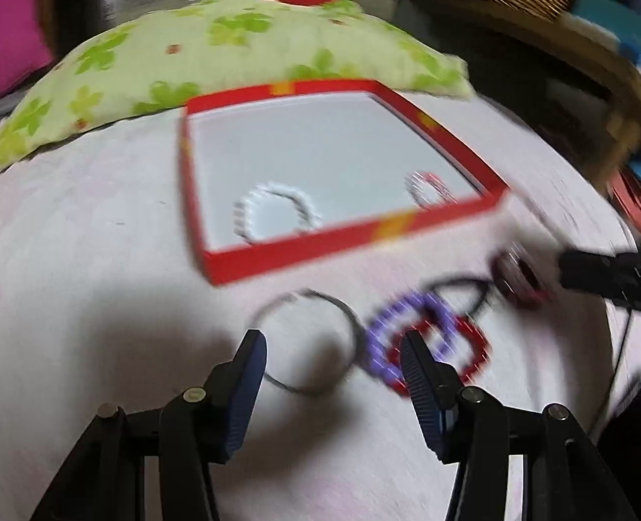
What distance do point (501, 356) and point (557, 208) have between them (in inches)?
9.94

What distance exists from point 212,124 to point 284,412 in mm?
308

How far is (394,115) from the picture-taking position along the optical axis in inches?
14.11

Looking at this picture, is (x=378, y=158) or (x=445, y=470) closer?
(x=445, y=470)

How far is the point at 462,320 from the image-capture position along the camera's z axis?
0.584 feet

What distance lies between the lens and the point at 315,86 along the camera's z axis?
361 mm

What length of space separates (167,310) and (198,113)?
0.869 feet

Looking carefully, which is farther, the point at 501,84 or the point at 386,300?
the point at 501,84

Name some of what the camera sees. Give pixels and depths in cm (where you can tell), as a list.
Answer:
- red box [331,243]: 19.2 cm
- green floral pillow [232,47]: 34.4 cm
- dark red bangle [516,275]
- thin silver bangle [310,345]
- purple bracelet [377,332]
- white beaded bracelet [277,213]

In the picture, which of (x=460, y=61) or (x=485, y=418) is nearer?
(x=485, y=418)

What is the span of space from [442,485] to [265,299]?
152mm

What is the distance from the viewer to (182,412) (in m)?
0.068

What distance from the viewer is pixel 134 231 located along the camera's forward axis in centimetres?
21.1

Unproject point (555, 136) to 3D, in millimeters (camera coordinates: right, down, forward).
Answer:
(675, -359, 628)

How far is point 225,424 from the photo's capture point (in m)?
0.070

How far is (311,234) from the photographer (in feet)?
0.583

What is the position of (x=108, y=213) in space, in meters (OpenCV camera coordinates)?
(-0.188, -0.041, 0.220)

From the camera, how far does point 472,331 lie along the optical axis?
0.173 metres
